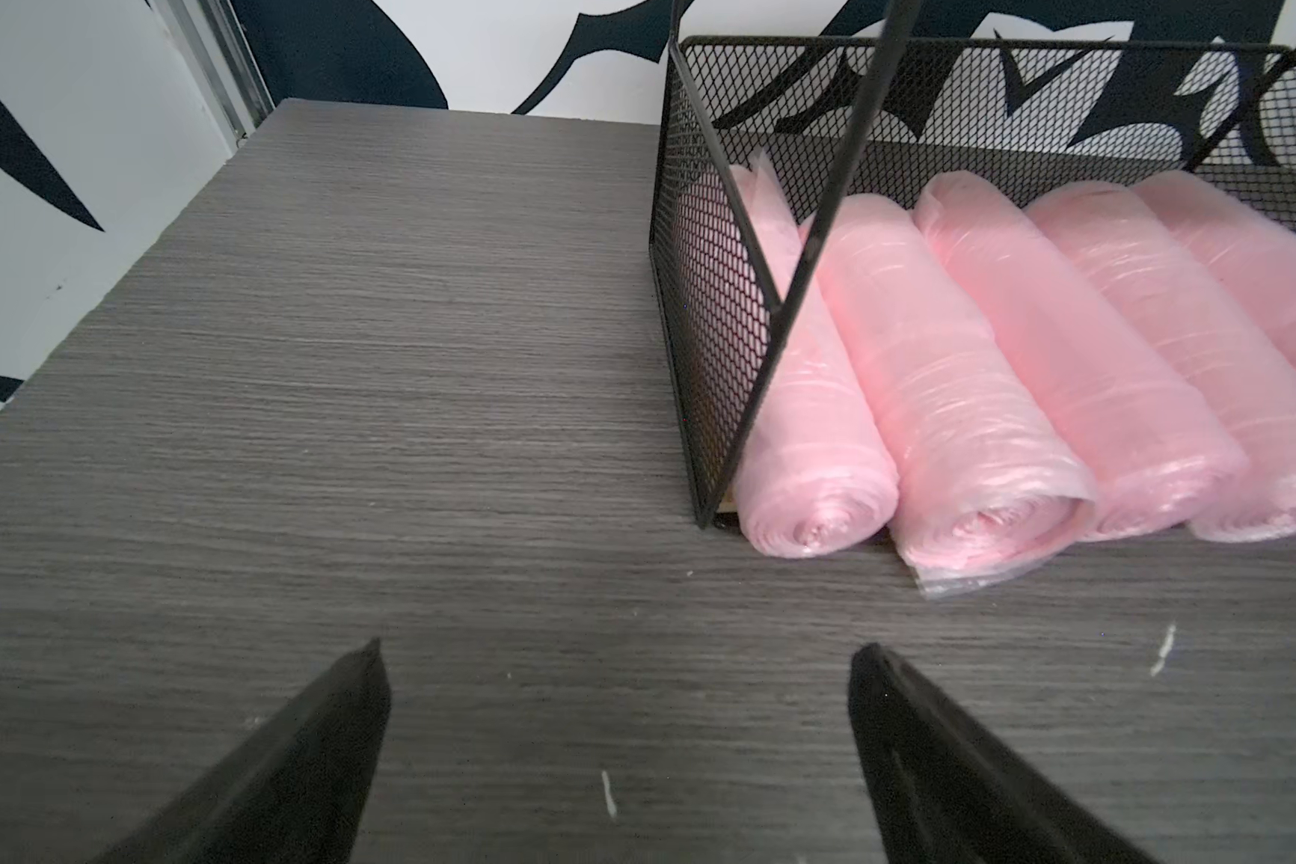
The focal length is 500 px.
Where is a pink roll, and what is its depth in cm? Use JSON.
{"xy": [1131, 417], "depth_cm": 14.8}
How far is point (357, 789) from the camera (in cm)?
8.4
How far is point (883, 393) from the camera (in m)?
0.158
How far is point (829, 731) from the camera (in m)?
0.145
